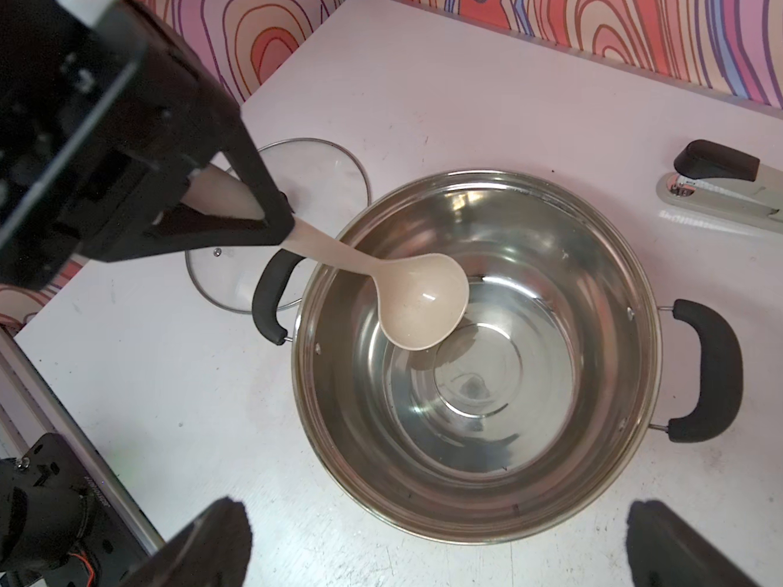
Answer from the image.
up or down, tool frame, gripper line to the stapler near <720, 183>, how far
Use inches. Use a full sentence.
In the gripper's frame, the stapler near <720, 183> sits relative to its pointing line, up or down, at 0.4 inches up.

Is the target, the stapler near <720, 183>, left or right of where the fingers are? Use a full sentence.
To center on the stapler near <720, 183>, the arm must translate right.

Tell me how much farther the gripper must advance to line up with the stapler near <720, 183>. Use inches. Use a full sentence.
In the gripper's forward direction, the gap from the tips to the stapler near <720, 183> measures 13.0 inches.

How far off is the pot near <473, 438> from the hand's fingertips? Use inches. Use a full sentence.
The pot near <473, 438> is located 11.0 inches from the end effector's fingertips.

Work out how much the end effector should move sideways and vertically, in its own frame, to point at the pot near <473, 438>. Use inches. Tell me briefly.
It's 1.0 inches right and 7.2 inches down.

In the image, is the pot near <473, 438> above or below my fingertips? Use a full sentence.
The pot near <473, 438> appears above the fingertips in the image.

